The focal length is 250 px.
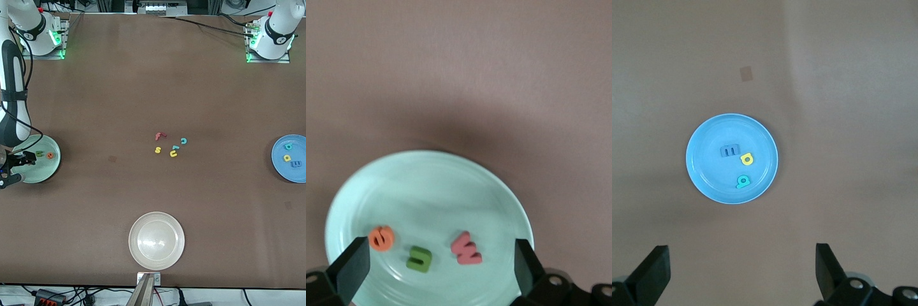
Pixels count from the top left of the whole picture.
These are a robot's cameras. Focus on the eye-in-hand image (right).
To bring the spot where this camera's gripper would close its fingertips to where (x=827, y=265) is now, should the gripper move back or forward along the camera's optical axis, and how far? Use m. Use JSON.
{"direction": "back", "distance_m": 0.041}

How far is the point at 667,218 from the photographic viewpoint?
0.567 metres

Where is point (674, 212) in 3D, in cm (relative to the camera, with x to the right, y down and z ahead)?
(-21.1, 13.8, 56.6)

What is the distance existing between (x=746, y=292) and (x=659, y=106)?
1.595ft

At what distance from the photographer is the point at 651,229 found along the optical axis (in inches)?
22.41

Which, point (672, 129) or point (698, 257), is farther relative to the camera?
point (698, 257)

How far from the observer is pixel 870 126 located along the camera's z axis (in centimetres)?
55.6

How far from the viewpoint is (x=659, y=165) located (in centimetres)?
55.1

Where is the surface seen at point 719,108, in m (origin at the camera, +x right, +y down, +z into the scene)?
(-0.100, -0.097, 0.540)

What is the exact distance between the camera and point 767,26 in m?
0.521

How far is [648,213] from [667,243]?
0.087m

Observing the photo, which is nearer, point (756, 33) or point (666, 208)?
point (756, 33)

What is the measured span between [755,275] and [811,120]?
15.43 inches

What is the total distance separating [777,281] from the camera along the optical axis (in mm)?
597

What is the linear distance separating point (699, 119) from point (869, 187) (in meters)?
0.418

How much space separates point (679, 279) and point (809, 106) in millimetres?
511

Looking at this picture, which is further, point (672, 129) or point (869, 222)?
point (869, 222)

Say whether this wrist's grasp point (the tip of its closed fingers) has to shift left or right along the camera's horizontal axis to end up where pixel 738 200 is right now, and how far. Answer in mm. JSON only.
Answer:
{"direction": "left", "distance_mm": 46}

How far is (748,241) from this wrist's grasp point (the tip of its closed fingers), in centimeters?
44.3

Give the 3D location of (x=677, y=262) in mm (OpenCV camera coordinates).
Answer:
(-209, 262, 582)

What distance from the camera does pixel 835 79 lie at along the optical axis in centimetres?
54.0

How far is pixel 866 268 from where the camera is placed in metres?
0.600

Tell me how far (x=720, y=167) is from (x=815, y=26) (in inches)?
14.32

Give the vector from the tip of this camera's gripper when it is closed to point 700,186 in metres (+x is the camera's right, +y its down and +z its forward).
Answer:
(-0.127, 0.010, 0.377)

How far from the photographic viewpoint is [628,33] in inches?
20.19
